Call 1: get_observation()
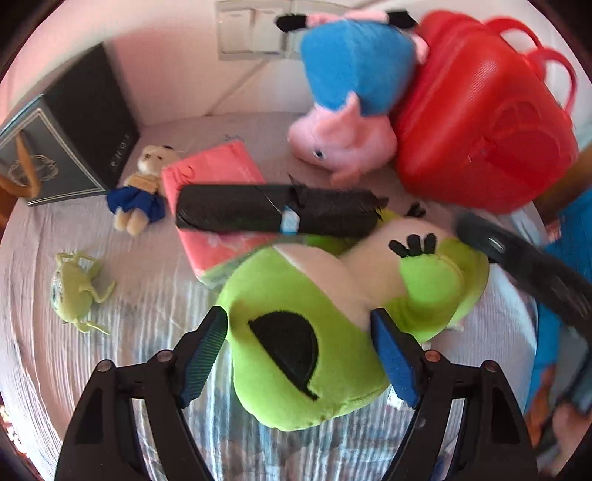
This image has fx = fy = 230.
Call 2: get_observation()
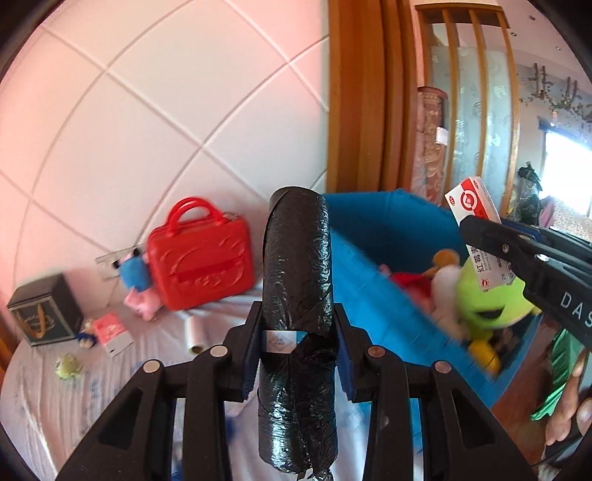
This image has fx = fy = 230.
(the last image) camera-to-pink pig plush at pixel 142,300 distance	50.1 cm
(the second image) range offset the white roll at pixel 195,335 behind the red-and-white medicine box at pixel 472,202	36.2 cm
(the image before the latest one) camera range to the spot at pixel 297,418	9.3 cm
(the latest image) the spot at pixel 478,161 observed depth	90.8 cm
